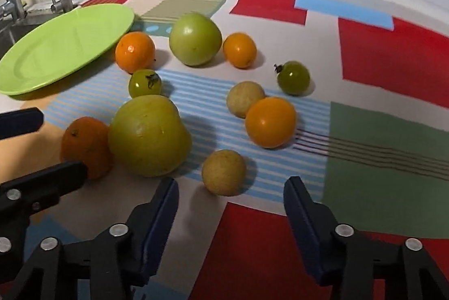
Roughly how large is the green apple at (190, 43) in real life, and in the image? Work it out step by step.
Actual size ≈ 4.7 cm
Edges: (177, 58), (211, 20)
Size in pixels = √((211 − 177)² + (58 − 20)²) = 51 px
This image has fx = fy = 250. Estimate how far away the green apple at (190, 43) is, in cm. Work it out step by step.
Distance from the camera = focal length × actual size ÷ size in pixels = 250 × 4.7 ÷ 51 = 23.0 cm
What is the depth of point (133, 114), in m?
0.13
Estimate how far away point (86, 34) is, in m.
0.30
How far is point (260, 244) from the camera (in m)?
0.12
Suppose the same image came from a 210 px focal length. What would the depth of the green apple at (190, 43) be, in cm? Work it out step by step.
Distance from the camera = focal length × actual size ÷ size in pixels = 210 × 4.7 ÷ 51 = 19.4 cm
